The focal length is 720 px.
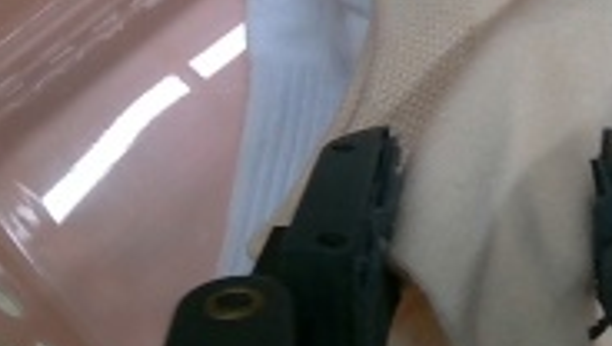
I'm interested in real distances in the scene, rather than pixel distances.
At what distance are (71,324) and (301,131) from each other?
0.222 ft

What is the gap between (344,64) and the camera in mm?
171

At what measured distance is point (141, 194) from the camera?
0.182 m

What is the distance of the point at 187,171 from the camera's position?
0.598 ft

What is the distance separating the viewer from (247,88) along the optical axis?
0.185m

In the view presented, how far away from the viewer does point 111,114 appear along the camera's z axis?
18.6 cm

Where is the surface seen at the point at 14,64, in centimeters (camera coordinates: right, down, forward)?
(-6.9, -2.6, 18.8)

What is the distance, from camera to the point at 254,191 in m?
0.178

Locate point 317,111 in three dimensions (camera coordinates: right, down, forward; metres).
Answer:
(0.003, -0.015, 0.177)

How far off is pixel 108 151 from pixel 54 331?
1.71 inches

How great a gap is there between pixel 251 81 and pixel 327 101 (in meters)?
0.020

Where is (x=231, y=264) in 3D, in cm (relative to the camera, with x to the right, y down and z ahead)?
(-1.7, 2.1, 17.5)

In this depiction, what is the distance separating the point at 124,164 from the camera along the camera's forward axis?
0.184 m

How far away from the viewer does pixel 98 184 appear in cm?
18.3

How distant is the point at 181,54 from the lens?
188 millimetres
